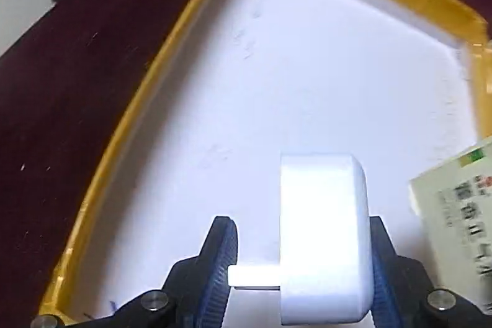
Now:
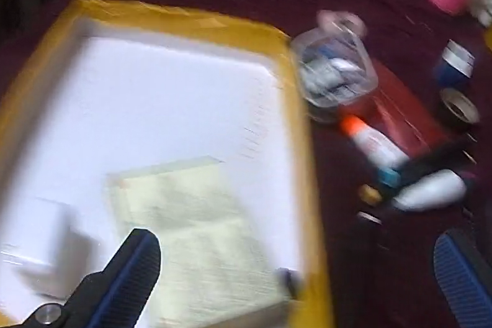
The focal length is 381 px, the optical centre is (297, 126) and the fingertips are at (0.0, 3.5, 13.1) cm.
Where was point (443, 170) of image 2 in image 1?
out of view
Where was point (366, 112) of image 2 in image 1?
out of view
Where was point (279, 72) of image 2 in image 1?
[467, 62]
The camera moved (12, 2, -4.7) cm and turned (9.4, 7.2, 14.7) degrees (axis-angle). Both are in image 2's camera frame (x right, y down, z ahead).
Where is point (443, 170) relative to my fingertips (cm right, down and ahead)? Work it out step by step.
In image 1: out of view, so can't triangulate
Depth by eye ≈ 33.7 cm
Right of the camera ≈ 13.6 cm
Down from the camera ≈ 4.1 cm
From the fingertips = (right, down, depth) - fingertips = (13.6, 4.1, 33.7) - (0.0, 3.5, 13.1) = (13.6, 0.6, 20.6) cm
Between the fingers? no
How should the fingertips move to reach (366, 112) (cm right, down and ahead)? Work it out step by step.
In image 1: out of view, so can't triangulate
Depth by eye ≈ 36.3 cm
Right of the camera = (x - centre x) · depth / focal length = (366 - 297) · 36.3 / 381 = 6.6 cm
Down from the camera = (y - centre y) · depth / focal length = (112 - 126) · 36.3 / 381 = -1.3 cm
From the fingertips = (right, down, depth) - fingertips = (6.6, -1.3, 36.3) - (0.0, 3.5, 13.1) = (6.6, -4.8, 23.2) cm
Between the fingers? no
